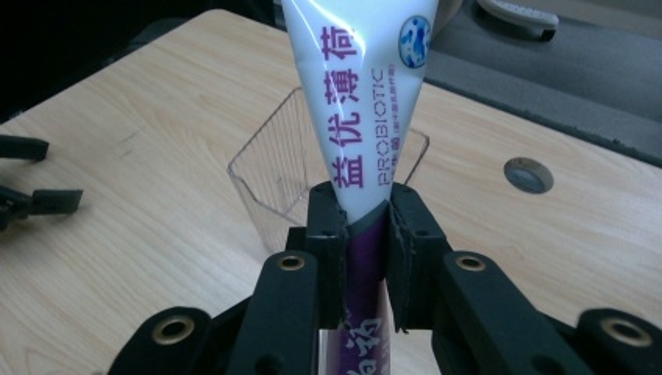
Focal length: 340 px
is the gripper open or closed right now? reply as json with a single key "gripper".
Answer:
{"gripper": "closed"}
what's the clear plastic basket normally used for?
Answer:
holding or storing small items
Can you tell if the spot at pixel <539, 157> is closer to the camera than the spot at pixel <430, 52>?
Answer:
Yes
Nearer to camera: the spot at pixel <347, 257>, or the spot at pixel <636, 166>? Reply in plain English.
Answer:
I'd say the spot at pixel <347, 257>.
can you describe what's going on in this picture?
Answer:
a black gripper is holding a white and purple tube with chinese writing and the word probiotic on it. behind it, a clear plastic basket sits on a light wood-look table with a round hole in it. part of some other black object pokes in at the left edge.
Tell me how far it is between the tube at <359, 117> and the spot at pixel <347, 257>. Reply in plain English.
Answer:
roughly 36 mm
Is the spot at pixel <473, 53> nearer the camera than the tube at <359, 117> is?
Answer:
No
